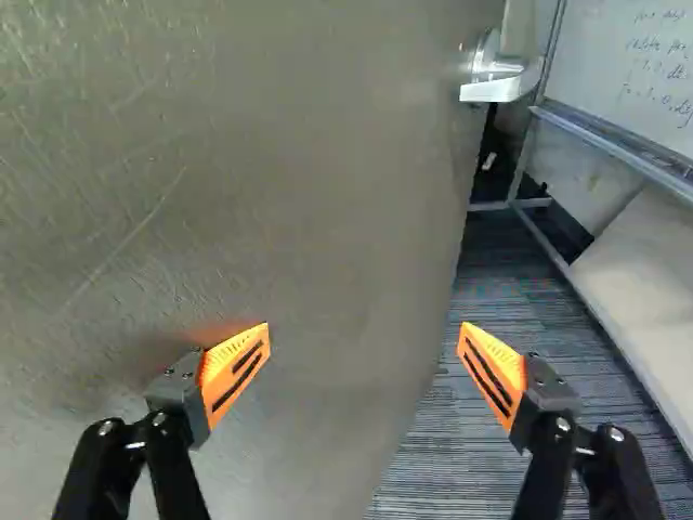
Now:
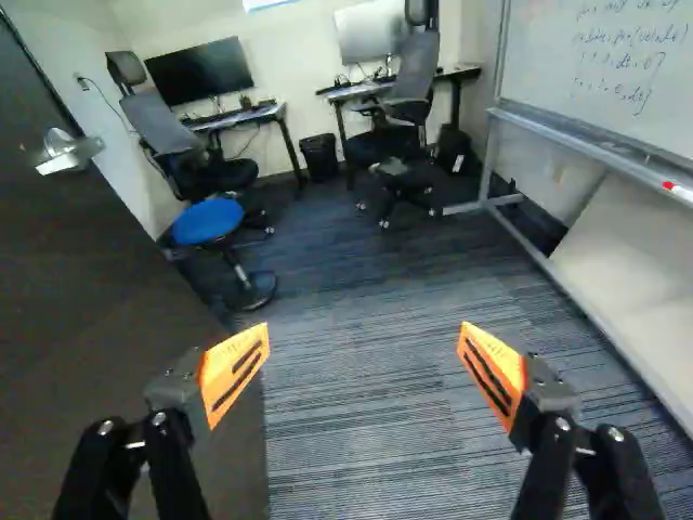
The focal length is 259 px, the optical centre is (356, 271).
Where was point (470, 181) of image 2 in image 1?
[500, 180]
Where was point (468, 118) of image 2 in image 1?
[505, 116]
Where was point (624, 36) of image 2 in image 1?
[678, 47]
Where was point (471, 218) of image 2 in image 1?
[496, 217]
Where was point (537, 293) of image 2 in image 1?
[554, 298]
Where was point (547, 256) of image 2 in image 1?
[569, 263]
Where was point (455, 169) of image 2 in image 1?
[485, 167]
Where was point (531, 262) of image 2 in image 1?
[551, 268]
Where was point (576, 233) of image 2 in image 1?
[602, 243]
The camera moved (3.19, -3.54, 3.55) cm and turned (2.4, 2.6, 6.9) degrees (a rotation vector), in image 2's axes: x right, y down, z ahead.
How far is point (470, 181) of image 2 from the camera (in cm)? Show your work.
In image 1: (500, 180)
Lens distortion: small
With the camera's turn undone = (500, 180) rotated by (-2.4, -2.6, -6.9) degrees = (472, 179)
Disparity in x = 472 - 470 = 2 px, too small to triangulate
Depth ≈ 224.0 cm
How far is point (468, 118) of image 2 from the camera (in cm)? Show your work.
In image 1: (505, 116)
Lens distortion: small
With the camera's turn undone = (505, 116) rotated by (-2.4, -2.6, -6.9) degrees = (468, 118)
Disparity in x = 468 - 468 = 0 px, too small to triangulate
Depth ≈ 242.0 cm
